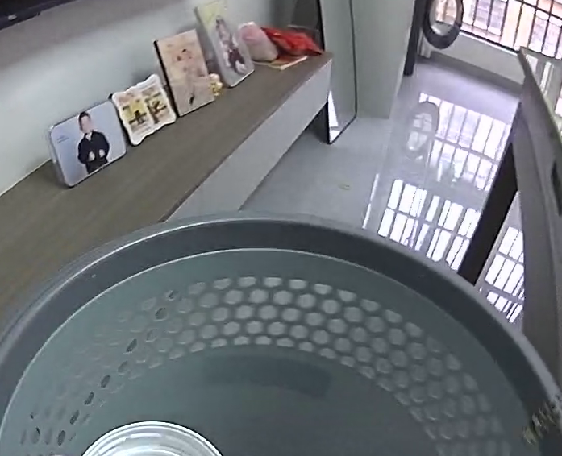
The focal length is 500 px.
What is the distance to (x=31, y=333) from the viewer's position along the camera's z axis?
185mm

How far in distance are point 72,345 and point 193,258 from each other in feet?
0.257

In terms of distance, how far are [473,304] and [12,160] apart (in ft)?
2.766

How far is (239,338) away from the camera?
30.0 centimetres

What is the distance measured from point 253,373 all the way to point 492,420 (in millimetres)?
157

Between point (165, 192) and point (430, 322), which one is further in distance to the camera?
point (165, 192)

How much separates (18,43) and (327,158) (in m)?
1.329

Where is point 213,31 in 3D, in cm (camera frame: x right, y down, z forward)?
(-15.3, -54.7, 128.3)

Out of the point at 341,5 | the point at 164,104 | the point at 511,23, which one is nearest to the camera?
the point at 164,104

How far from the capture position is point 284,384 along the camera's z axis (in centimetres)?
32.1

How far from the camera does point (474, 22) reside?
3.555 metres

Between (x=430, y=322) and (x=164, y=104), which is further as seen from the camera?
(x=164, y=104)

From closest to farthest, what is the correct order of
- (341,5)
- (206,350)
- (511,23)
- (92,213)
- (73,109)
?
(206,350) < (92,213) < (73,109) < (341,5) < (511,23)

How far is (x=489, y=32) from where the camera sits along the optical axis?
3.551 m

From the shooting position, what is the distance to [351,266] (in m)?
0.274

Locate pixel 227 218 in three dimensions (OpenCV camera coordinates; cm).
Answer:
(-2.8, -0.5, 25.9)

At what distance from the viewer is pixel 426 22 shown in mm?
3027

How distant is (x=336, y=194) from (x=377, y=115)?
0.874m

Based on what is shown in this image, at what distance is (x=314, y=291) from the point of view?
285 mm

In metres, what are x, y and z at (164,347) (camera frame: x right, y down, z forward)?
(-0.067, 0.069, 0.274)

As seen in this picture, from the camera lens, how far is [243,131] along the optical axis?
1121 millimetres

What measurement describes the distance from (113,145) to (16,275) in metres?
0.373

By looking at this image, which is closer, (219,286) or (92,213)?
(219,286)
